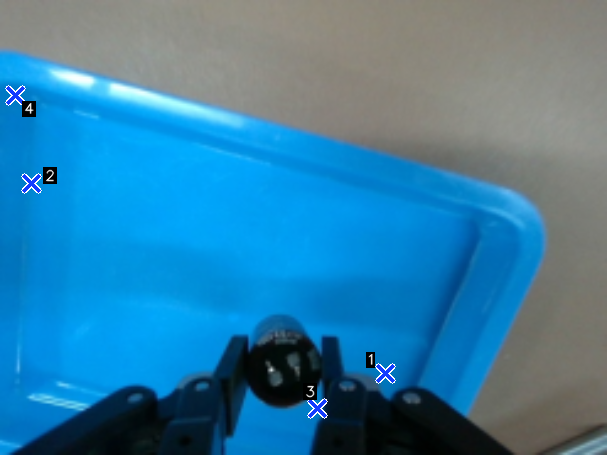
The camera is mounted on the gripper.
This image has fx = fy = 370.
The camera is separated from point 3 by 27.7 cm.
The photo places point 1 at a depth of 26.9 cm.
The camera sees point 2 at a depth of 22.4 cm.
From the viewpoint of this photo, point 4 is 19.5 cm away.
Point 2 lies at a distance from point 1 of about 26.7 cm.
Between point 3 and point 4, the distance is 27.6 cm.
